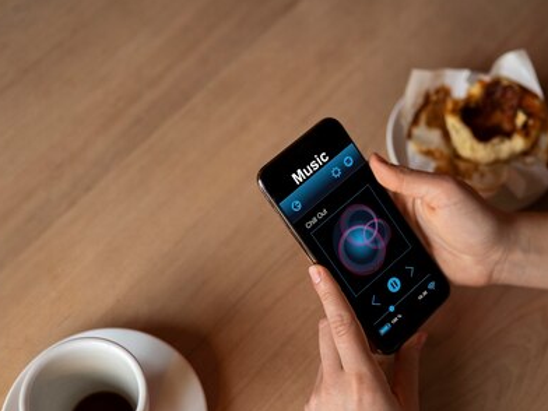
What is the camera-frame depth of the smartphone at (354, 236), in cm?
59.9
